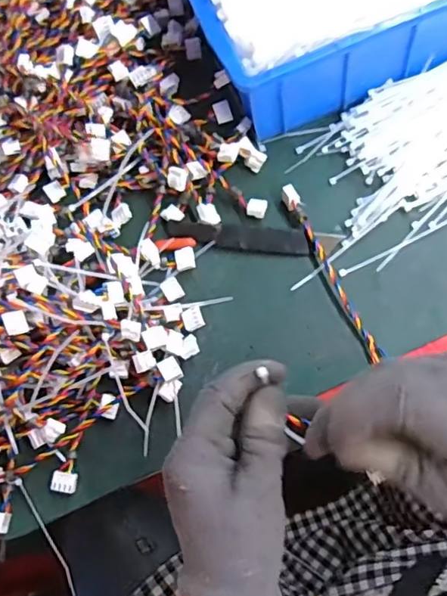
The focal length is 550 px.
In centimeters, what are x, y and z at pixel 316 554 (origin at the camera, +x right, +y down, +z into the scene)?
(11.1, 30.4, 63.1)

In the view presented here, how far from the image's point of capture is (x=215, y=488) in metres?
0.292

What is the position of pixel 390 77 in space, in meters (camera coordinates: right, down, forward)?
(0.143, -0.187, 0.465)

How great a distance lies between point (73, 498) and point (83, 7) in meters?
0.421

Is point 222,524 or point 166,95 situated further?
point 166,95

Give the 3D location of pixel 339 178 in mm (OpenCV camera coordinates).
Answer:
(99, -101, 463)

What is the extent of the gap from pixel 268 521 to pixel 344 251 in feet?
0.759

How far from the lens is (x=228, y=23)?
1.392 feet

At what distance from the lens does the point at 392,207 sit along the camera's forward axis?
1.462ft

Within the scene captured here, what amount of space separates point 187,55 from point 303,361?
299mm

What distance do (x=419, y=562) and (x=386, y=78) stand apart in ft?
1.434

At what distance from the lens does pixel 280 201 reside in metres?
0.468

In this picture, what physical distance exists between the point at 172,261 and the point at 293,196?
113 mm

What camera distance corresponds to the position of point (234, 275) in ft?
1.481

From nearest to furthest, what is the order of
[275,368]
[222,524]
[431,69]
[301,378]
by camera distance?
[222,524], [275,368], [301,378], [431,69]

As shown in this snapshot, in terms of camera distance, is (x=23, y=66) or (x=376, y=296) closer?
(x=376, y=296)

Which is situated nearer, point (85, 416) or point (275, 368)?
point (275, 368)

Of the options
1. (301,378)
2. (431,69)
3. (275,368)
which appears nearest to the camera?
(275,368)

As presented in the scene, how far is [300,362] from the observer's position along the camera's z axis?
0.422m

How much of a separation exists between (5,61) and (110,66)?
94 millimetres

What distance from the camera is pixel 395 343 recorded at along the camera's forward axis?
41.2 cm

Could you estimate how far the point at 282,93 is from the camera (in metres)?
0.436

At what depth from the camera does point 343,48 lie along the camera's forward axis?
0.399 m
